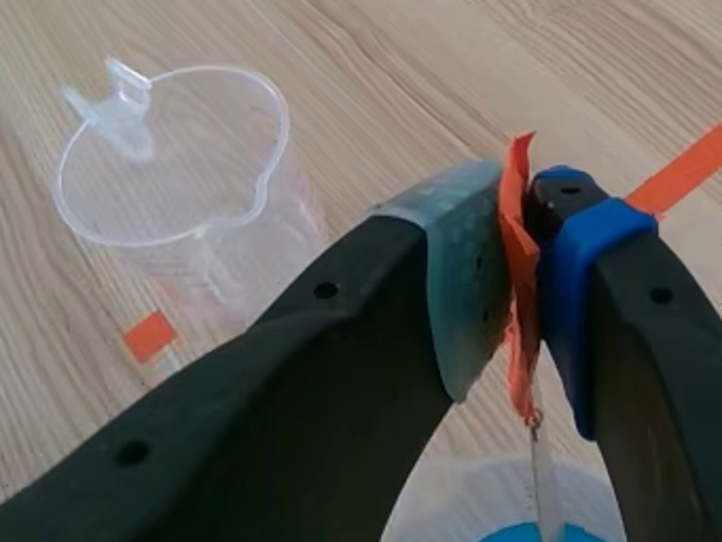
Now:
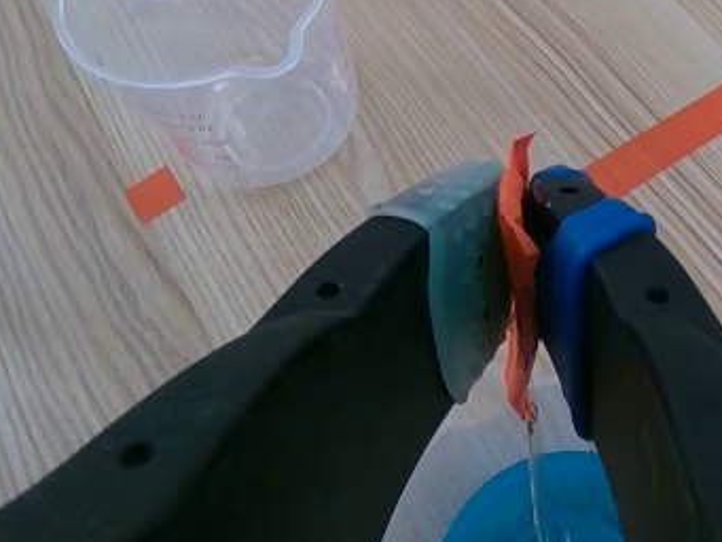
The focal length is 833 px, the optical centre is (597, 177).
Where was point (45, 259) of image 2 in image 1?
[54, 404]
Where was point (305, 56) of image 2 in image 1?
[273, 200]
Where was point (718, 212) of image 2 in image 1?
hidden
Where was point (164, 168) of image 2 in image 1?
[156, 312]
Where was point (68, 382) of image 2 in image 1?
hidden
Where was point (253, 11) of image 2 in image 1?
[226, 163]
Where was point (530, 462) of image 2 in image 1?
[496, 539]
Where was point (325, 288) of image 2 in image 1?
on the gripper
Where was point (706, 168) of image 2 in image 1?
hidden
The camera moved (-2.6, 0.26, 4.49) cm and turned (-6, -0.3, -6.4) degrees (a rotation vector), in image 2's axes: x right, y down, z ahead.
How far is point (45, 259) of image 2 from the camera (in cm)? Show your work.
In image 1: (54, 404)
Lens distortion: too large to triangulate
Estimated depth ≈ 32.3 cm
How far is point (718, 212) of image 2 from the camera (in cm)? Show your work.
In image 1: hidden, so can't triangulate
Estimated depth ≈ 33.4 cm
